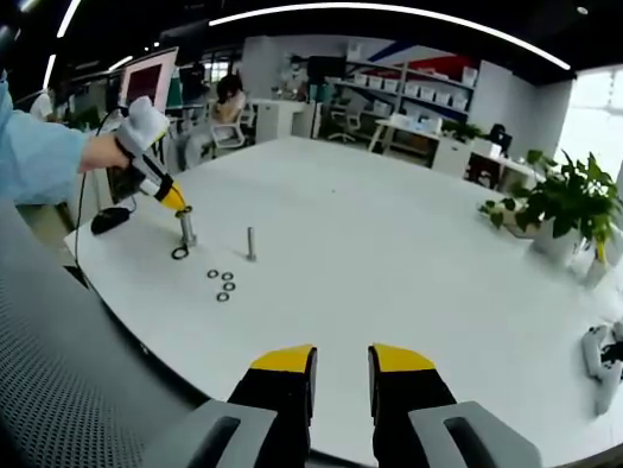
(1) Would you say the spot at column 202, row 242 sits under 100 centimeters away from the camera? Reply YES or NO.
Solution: YES
